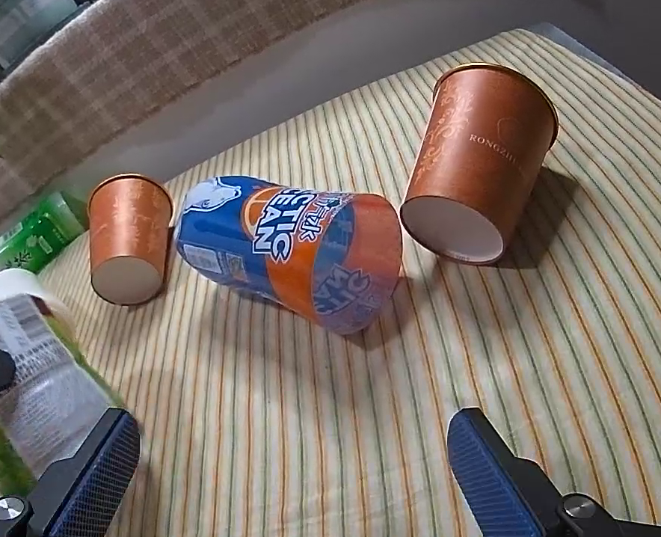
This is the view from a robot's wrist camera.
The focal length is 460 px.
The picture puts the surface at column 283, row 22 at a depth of 39 centimetres.
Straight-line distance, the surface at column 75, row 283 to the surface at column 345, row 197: 32 centimetres.
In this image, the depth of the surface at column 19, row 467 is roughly 15 centimetres.
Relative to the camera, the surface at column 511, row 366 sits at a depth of 18 centimetres.
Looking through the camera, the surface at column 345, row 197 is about 19 centimetres away.
